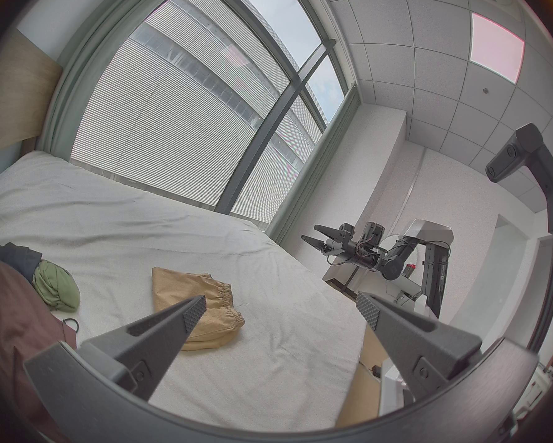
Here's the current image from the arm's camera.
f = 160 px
1. Pixel x=301, y=227 is it farther from camera than pixel x=301, y=302?
(1) No
(2) Yes
2
2. Along the viewing direction, how far away is pixel x=362, y=179?
(1) 2.00 meters
(2) 1.28 meters
1
3. Distance of pixel x=401, y=215 from the lens?
(1) 4.42 meters
(2) 2.27 meters
(3) 1.17 meters
(4) 8.60 meters
2
4. Looking at this photo, what's the depth of pixel x=329, y=92?
(1) 2.50 meters
(2) 3.58 meters
(3) 1.75 meters
(4) 1.22 meters
3
